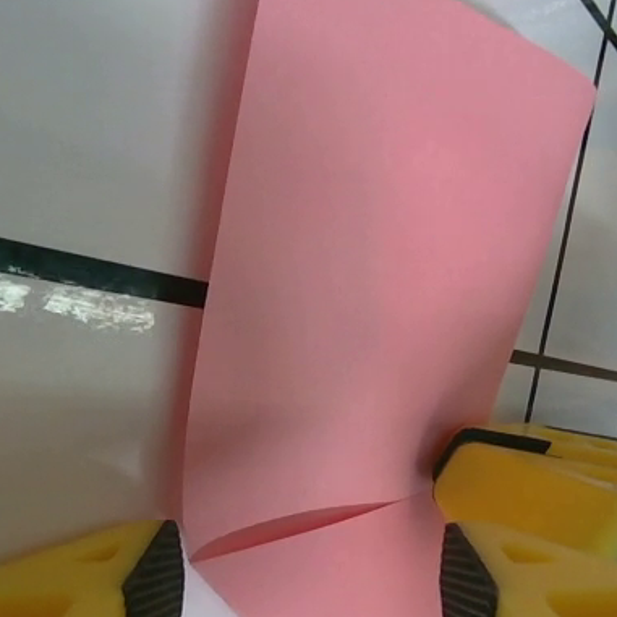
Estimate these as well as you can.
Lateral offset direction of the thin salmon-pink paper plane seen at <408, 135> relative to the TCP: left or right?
right
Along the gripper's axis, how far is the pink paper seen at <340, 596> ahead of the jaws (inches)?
about 1.0 in
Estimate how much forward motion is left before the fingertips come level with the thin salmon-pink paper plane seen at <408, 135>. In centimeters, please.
about 5.3 cm
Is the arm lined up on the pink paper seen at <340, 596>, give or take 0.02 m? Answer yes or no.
no
